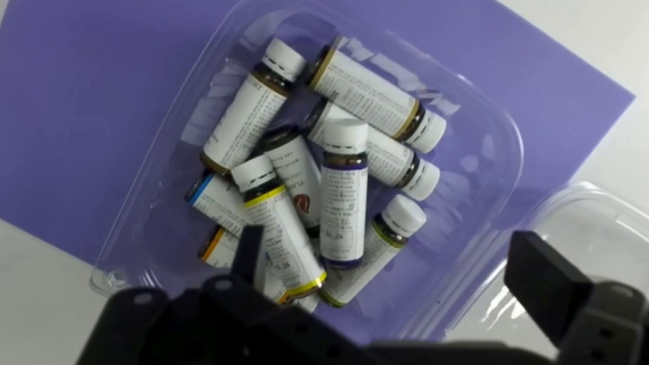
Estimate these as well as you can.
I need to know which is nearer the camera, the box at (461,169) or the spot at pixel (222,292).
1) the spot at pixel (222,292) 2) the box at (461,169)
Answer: 1
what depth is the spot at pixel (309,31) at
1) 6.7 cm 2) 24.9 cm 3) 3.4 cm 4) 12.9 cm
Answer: 2
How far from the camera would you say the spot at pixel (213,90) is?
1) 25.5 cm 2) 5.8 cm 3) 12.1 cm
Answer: 1
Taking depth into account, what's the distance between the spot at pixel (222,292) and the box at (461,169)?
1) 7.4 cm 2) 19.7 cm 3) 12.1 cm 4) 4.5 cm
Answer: 2
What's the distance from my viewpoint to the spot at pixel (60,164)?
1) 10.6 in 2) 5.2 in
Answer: 1
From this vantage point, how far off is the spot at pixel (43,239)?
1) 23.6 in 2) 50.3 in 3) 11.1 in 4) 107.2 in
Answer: 3
